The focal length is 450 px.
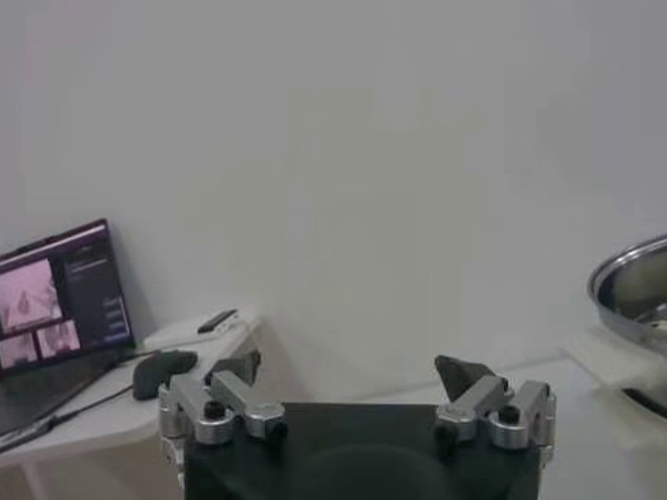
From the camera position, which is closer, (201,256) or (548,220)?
(548,220)

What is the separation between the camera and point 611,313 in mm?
359

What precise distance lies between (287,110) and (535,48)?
38.6 centimetres

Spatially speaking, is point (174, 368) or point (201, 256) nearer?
point (174, 368)

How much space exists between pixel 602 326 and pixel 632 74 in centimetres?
43.4

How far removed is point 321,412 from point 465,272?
59.7cm

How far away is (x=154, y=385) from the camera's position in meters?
0.557

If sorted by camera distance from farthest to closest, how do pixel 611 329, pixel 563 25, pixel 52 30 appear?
pixel 52 30
pixel 563 25
pixel 611 329

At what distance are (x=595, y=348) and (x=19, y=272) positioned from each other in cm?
98.3

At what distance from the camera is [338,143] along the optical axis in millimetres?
730

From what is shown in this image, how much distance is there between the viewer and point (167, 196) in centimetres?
81.0

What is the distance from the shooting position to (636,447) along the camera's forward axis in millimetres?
337

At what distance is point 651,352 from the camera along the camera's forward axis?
325mm

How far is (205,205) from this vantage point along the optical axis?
79.8 cm

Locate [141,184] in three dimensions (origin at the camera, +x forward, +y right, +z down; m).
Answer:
(0.817, -0.352, -0.121)

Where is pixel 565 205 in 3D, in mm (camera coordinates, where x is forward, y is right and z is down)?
(675, 352, -67)

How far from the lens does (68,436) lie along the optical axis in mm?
523

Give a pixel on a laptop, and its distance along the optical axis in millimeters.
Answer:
[45,292], 862 millimeters
